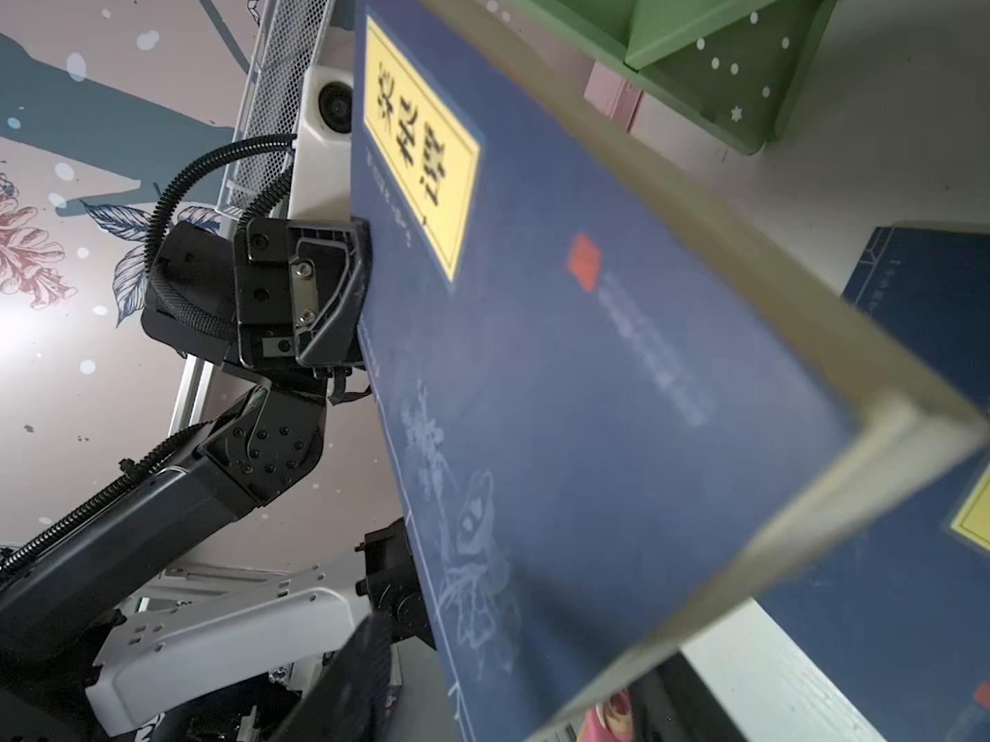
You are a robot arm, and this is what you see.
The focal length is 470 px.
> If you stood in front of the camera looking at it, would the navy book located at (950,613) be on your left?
Yes
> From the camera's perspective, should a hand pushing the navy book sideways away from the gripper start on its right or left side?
Left
